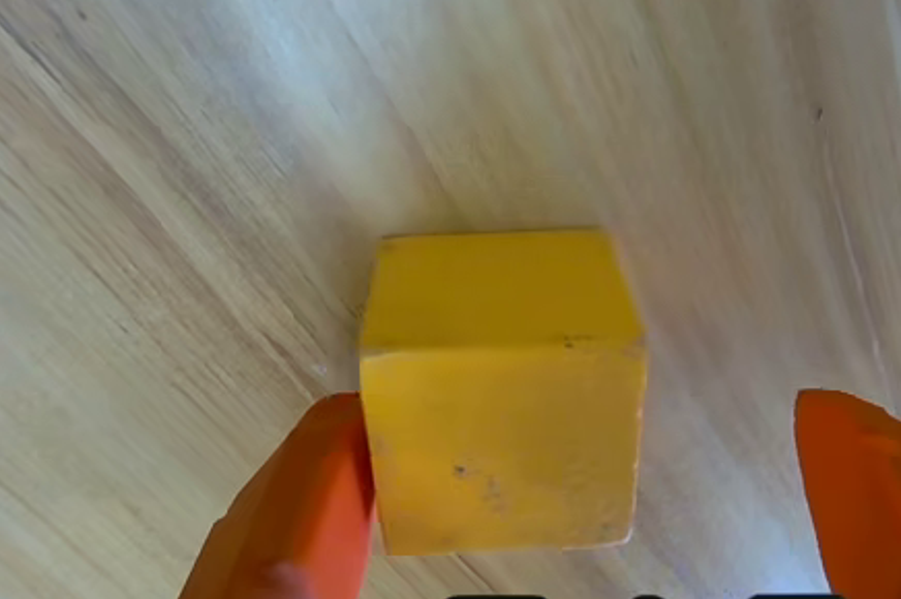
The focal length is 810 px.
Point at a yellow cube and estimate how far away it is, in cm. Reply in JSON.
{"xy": [501, 387], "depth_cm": 11.2}
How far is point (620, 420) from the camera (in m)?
0.12
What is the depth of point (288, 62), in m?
0.12
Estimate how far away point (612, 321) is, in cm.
11.5
